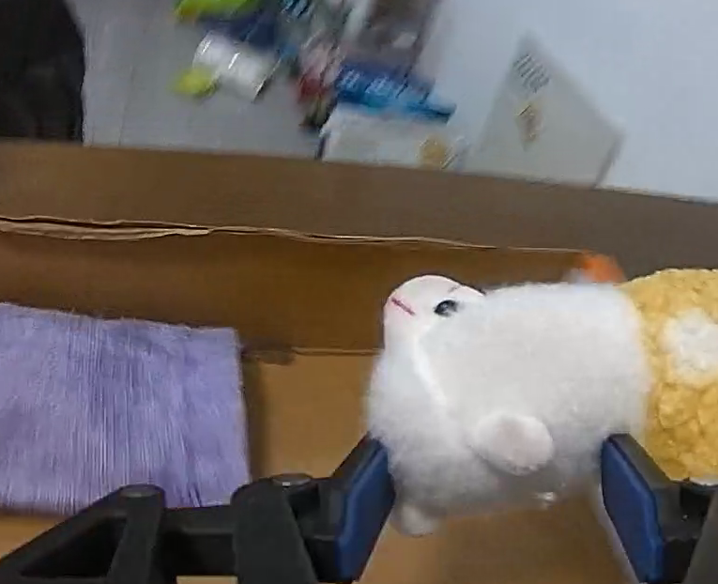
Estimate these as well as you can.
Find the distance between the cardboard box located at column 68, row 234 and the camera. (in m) 0.261
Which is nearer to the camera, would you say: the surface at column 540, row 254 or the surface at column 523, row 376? surface at column 523, row 376
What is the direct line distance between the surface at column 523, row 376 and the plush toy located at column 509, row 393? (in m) 0.006
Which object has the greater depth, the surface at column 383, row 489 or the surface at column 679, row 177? surface at column 679, row 177
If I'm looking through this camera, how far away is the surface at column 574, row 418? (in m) 0.135
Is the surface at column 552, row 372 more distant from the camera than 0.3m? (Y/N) N
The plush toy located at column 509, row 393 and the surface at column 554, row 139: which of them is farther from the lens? surface at column 554, row 139
